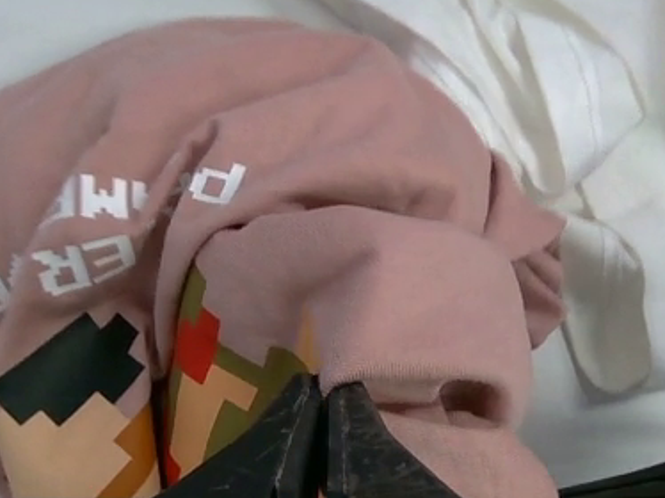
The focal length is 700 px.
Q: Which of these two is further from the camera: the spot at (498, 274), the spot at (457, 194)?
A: the spot at (457, 194)
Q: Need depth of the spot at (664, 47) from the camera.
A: 323 millimetres
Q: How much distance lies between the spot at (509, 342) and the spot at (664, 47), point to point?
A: 230 millimetres
